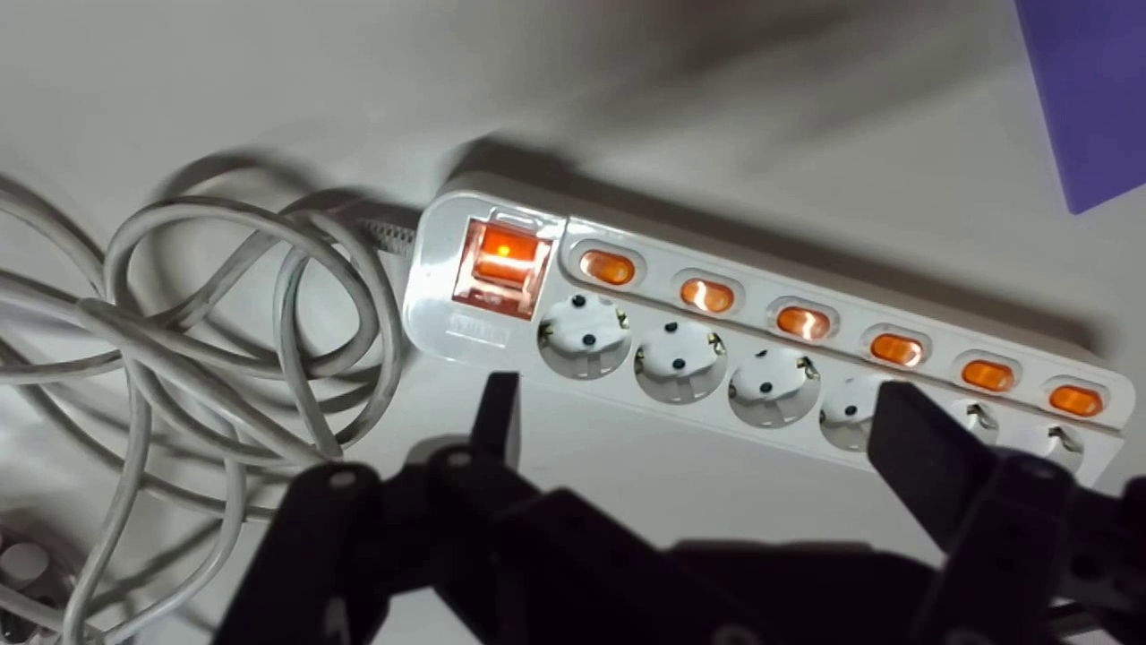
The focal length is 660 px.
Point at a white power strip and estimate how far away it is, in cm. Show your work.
Location: (591, 298)
Opposite edges: (743, 438), (790, 266)
Apparent size = √((790 − 743)² + (438 − 266)²) = 178 px
Actual size ≈ 7.9 cm
Depth = focal length × actual size / apparent size = 660 × 7.9 / 178 = 29.3 cm
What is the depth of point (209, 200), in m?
0.265
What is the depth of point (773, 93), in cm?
26.5
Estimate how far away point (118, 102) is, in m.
0.268
